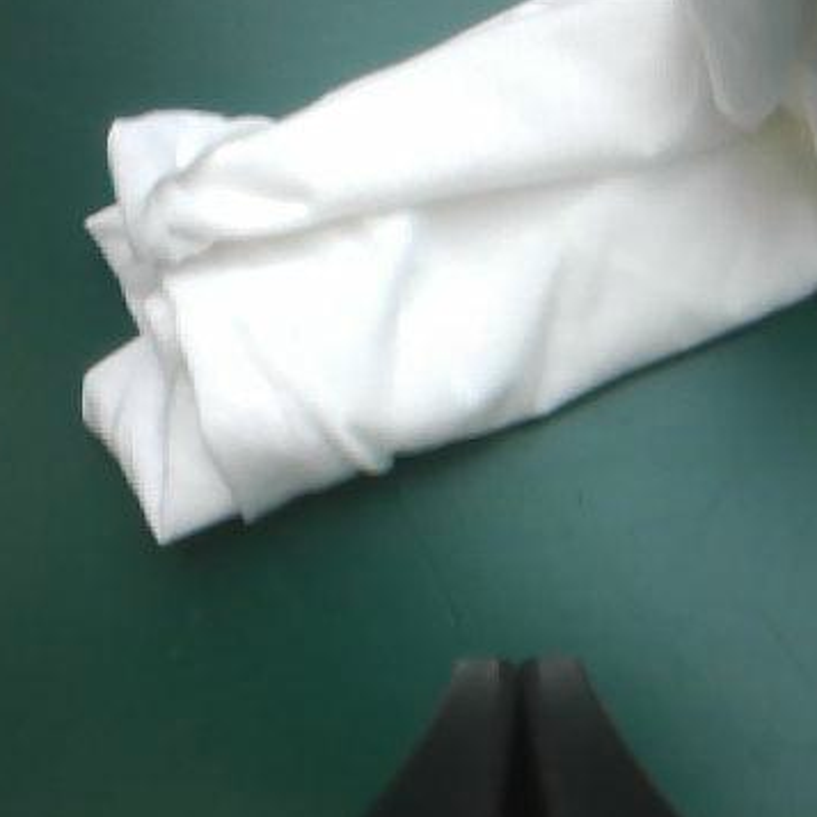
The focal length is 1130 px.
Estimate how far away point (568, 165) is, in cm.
35.6
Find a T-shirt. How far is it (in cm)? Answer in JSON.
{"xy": [504, 271], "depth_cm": 35.3}
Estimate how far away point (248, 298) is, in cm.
33.7
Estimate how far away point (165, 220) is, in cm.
33.7
